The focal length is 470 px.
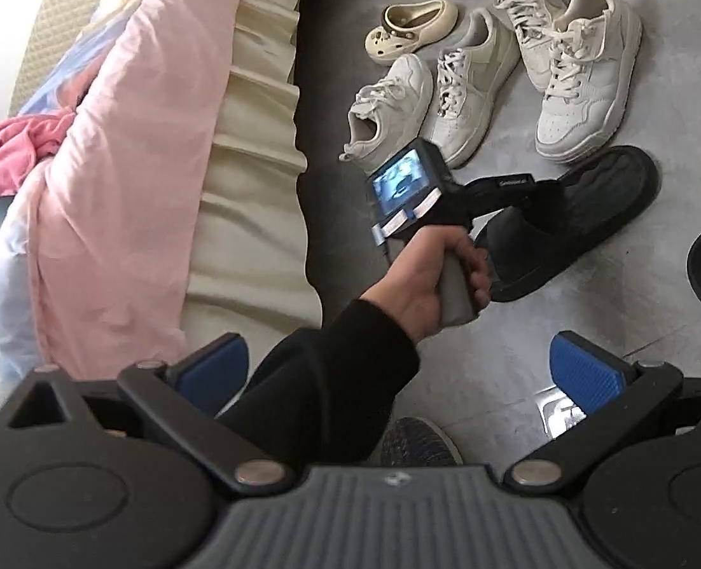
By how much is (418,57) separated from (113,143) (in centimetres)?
61.8

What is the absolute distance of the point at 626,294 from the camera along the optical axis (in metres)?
0.498

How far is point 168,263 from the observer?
2.161 feet

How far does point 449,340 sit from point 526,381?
152 millimetres

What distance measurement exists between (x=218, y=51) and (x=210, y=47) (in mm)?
20

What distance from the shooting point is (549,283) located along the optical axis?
0.588m

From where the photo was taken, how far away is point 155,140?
733 millimetres

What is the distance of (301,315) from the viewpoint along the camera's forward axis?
74.9 centimetres

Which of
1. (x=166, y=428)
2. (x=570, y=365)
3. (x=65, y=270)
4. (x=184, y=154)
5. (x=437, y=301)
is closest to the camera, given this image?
(x=166, y=428)

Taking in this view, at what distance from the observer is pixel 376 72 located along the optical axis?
42.71 inches

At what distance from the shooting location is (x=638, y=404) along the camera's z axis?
0.230ft

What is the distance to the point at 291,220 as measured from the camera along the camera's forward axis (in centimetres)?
85.1

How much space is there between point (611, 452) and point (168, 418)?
0.071 m

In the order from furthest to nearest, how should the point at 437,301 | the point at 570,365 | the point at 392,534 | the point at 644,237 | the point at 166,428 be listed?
the point at 644,237, the point at 437,301, the point at 570,365, the point at 166,428, the point at 392,534

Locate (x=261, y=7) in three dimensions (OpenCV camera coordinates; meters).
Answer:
(-0.248, -0.699, 1.051)

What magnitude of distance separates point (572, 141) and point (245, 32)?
830 millimetres

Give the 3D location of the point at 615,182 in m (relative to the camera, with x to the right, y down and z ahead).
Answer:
(0.329, -0.122, 0.514)

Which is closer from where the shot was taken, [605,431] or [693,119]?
[605,431]

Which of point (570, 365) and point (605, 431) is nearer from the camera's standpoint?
point (605, 431)

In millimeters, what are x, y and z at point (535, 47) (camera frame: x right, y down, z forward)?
(279, -359, 618)

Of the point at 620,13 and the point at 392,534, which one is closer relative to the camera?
the point at 392,534

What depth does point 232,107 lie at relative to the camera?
884 millimetres

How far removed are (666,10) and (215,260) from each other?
0.803 meters
